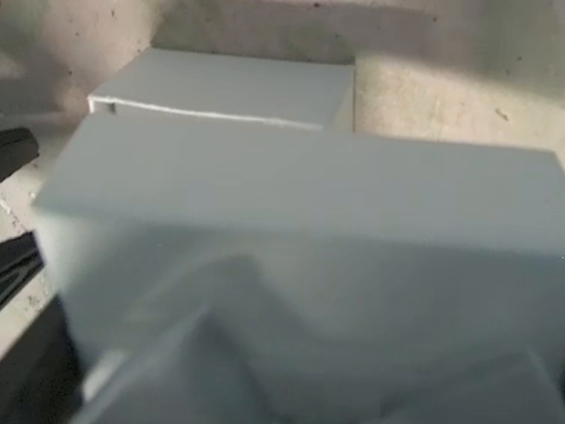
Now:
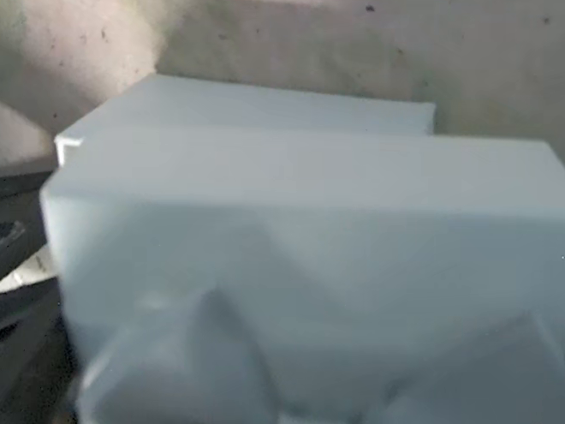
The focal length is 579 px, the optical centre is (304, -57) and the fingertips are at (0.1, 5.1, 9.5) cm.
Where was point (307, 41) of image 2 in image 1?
[271, 25]
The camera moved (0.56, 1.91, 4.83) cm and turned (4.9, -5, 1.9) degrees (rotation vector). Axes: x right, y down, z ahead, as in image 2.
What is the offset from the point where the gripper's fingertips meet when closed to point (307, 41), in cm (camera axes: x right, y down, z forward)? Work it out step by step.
Same point in image 1: (271, 25)
Lens distortion: small
With the camera's turn undone = (271, 25) rotated by (-4.9, 5, -1.9) degrees = (325, 76)
Parallax in y = 76 - 41 = 35 px
Pixels from centre = 76 - (-57) = 133 px
Depth = (focal length * move down - pixels from centre * move ahead) / parallax = (579 * 1.91 - 133 * 4.83) / 35 = (1105.89 - 642.39) / 35 = 463.5 / 35 = 13.2 cm
Right of the camera ≈ 0.1 cm
Down from the camera ≈ 2.1 cm
Offset = (right, down, depth) - fingertips = (0.1, 2.1, 13.2) - (0.1, 5.1, 9.5) = (0.0, -3.0, 3.7) cm
Between the fingers? no
